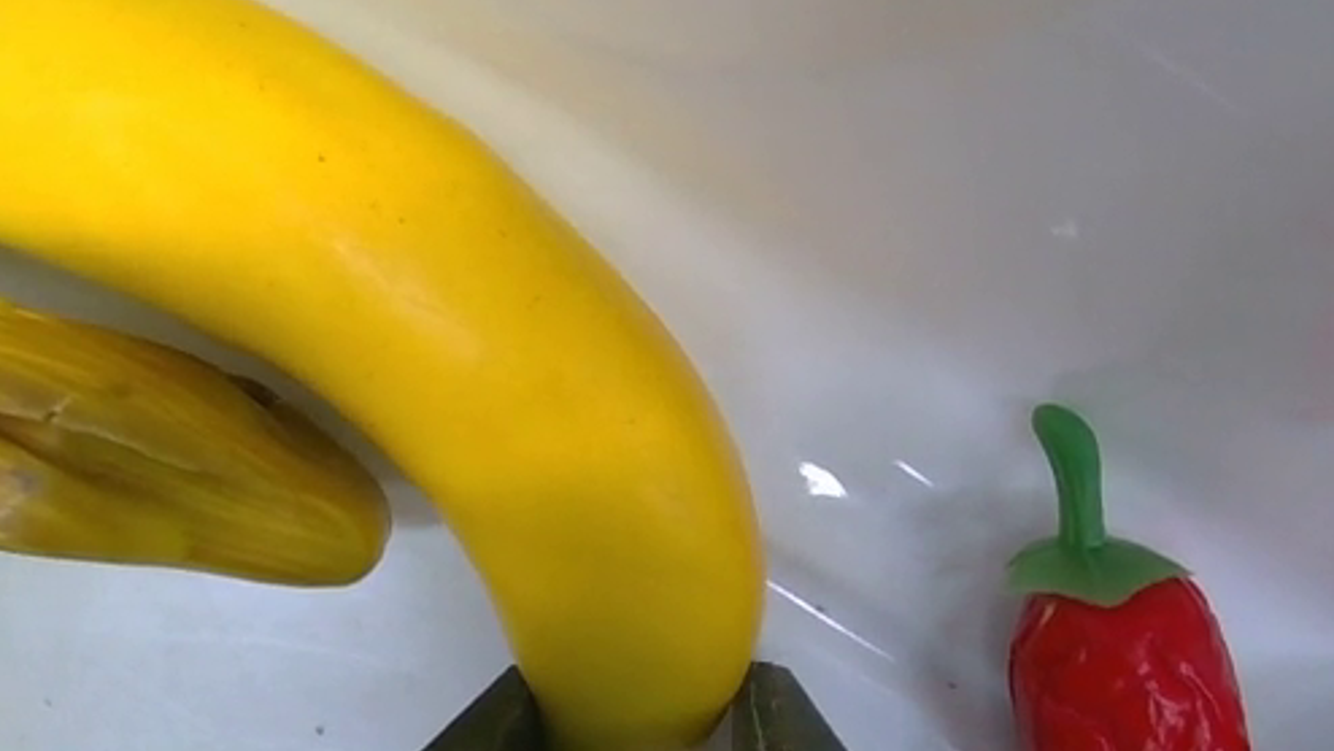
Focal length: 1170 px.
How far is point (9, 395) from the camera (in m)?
0.091
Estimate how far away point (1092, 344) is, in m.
0.150
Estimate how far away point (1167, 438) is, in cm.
15.2
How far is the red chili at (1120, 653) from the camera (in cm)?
13.2
